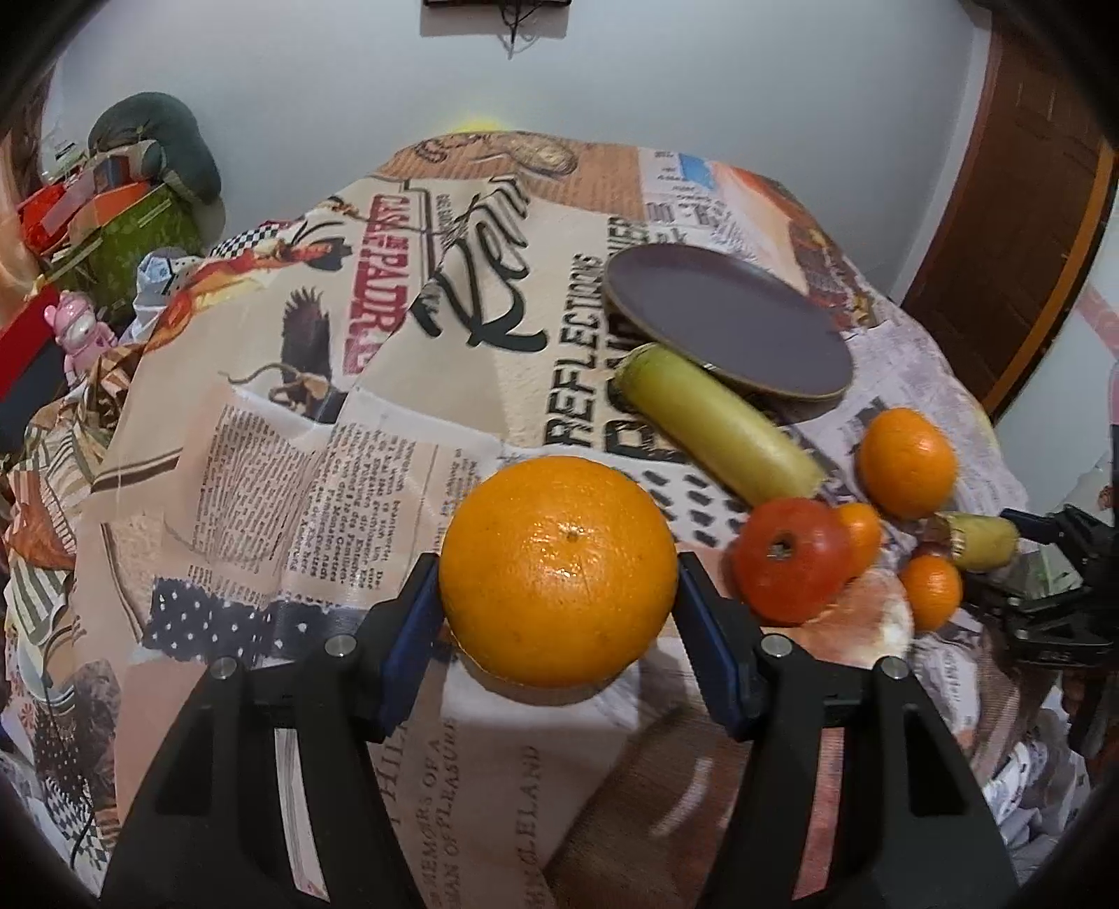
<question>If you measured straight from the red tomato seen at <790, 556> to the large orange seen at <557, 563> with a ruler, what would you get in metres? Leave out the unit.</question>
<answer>0.086</answer>
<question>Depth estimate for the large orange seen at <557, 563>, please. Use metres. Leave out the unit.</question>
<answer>0.093</answer>
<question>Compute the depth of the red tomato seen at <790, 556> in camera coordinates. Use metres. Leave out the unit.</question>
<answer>0.127</answer>
